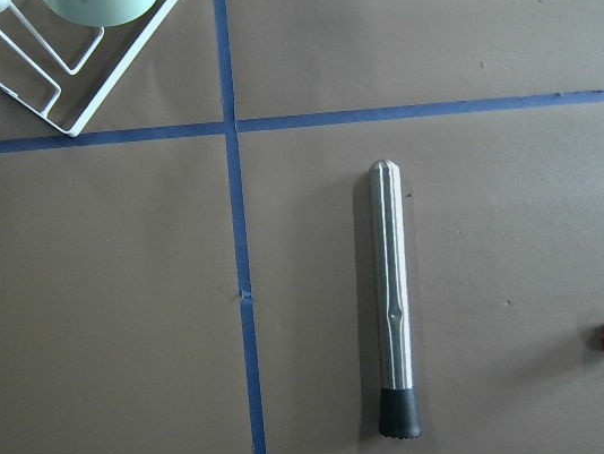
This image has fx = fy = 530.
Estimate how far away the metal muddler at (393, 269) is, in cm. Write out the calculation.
True span ≈ 20.7 cm
Edge pixels: (390, 160), (400, 438)
Apparent span = sqrt((400 - 390)^2 + (438 - 160)^2) = 278 px
Distance from the camera = focal length * true span / apparent span = 530 * 20.7 / 278 = 39.5 cm
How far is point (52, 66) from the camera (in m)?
0.412
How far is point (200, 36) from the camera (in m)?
0.418
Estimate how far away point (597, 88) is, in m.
0.425
